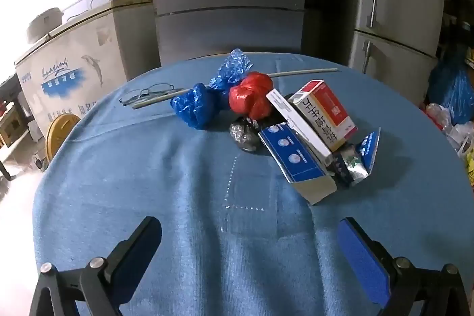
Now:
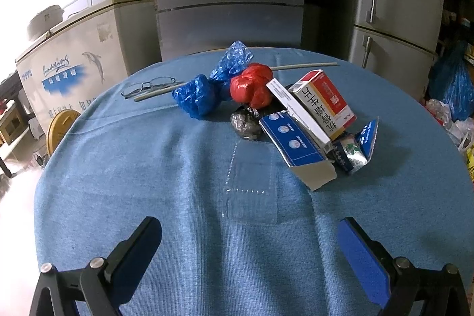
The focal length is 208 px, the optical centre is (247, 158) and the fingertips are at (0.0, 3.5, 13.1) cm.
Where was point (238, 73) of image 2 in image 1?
[237, 82]
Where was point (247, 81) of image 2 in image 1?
[247, 92]
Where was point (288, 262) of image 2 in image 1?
[287, 278]
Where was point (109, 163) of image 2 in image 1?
[107, 172]
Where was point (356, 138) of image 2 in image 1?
[357, 149]
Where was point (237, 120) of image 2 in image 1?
[236, 130]
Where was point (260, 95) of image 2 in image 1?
[260, 106]
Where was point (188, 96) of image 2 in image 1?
[186, 105]
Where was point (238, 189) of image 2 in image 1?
[237, 204]
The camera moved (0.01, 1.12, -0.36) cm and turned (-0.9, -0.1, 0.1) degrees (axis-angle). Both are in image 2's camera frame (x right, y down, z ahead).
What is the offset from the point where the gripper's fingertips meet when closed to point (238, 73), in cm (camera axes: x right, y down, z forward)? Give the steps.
Same point in image 1: (237, 82)
Lens distortion: small
With the camera's turn undone = (237, 82) rotated by (0.9, 0.1, -0.1) degrees = (237, 78)
Disparity in y = 78 - 73 = 5 px, too small to triangulate
Depth by eye ~ 28.5 cm
Right of the camera ~ -1.3 cm
Down from the camera ~ -12.4 cm
From the fingertips = (right, down, depth) - fingertips = (-1.3, -12.4, 28.5) - (0.0, 3.5, 13.1) = (-1.3, -15.9, 15.4) cm
Between the fingers? no
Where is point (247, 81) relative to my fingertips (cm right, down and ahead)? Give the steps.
Same point in image 1: (247, 92)
Lens distortion: small
With the camera's turn undone = (247, 92) rotated by (0.9, 0.1, -0.1) degrees = (247, 88)
Disparity in y = 88 - 81 = 7 px, too small to triangulate
Depth by eye ~ 24.5 cm
Right of the camera ~ 0.0 cm
Down from the camera ~ -9.5 cm
From the fingertips = (right, down, depth) - fingertips = (0.0, -9.5, 24.5) - (0.0, 3.5, 13.1) = (0.0, -13.0, 11.4) cm
Between the fingers? no
